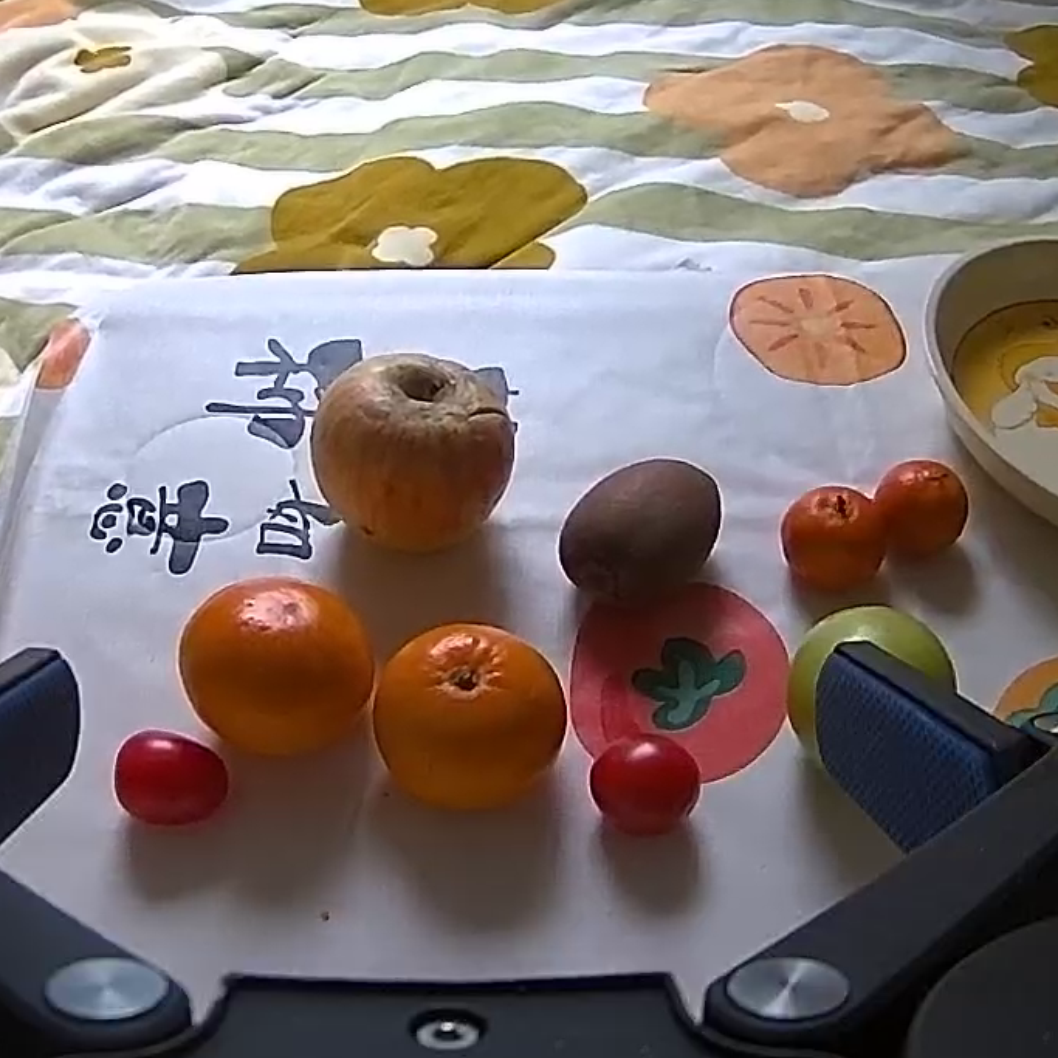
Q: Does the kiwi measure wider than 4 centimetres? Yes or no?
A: yes
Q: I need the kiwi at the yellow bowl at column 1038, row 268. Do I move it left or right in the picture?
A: right
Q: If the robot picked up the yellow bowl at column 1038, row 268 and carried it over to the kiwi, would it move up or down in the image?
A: down
